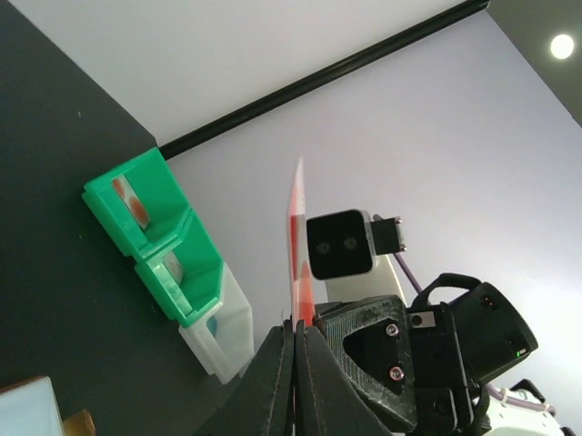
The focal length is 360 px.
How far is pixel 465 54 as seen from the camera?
921 mm

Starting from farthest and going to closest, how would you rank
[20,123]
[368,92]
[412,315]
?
1. [368,92]
2. [20,123]
3. [412,315]

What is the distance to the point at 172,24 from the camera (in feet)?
2.165

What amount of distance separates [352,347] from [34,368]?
0.873 ft

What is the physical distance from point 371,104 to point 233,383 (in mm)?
725

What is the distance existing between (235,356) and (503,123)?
2.630 feet

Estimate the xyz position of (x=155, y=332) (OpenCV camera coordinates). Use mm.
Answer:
(-185, 152, 481)

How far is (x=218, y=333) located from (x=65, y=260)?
352 millimetres

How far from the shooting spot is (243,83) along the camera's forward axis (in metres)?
0.863

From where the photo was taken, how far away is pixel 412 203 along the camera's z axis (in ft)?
2.705

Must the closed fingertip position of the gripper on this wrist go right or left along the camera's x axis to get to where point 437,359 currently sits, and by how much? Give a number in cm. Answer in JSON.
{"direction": "right", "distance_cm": 7.7}

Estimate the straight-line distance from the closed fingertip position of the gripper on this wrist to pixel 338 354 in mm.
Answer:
49

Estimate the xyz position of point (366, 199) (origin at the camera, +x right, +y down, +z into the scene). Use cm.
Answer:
(17.4, -5.1, 84.3)

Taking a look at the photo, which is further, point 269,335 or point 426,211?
point 426,211

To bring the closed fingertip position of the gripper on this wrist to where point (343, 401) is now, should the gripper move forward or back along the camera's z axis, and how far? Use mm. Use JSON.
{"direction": "back", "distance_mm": 39}

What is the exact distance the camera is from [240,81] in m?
0.857

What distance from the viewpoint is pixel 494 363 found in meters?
0.238

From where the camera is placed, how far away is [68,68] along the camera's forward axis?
1.942ft

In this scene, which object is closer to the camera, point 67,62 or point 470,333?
point 470,333

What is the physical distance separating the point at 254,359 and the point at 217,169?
888 millimetres

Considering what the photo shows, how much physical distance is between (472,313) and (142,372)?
36.2 centimetres

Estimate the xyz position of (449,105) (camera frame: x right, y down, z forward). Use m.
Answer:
(0.393, -0.287, 0.885)

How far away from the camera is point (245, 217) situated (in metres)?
0.873

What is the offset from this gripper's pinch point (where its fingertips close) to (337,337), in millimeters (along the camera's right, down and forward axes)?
(18, 14, 47)

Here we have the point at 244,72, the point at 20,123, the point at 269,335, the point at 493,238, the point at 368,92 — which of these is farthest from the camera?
the point at 368,92

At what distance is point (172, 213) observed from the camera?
609 millimetres

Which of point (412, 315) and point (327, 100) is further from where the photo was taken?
point (327, 100)
